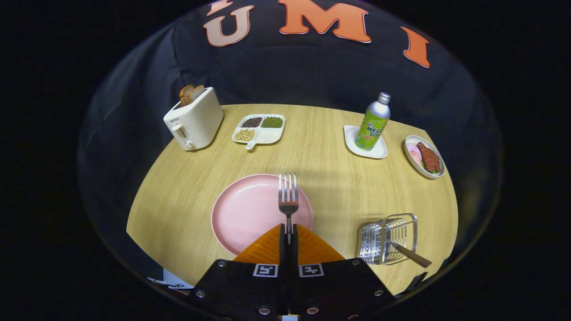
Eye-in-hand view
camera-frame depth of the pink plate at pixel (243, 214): 11 in
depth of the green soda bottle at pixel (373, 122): 11 in
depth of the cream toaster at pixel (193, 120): 13 in
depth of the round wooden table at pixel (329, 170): 14 in
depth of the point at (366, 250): 8 in
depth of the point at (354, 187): 12 in
